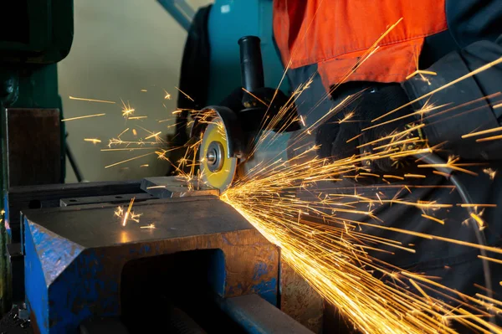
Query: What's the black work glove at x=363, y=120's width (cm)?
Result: 12.7 cm.
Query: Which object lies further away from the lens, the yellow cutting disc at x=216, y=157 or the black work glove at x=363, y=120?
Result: The yellow cutting disc.
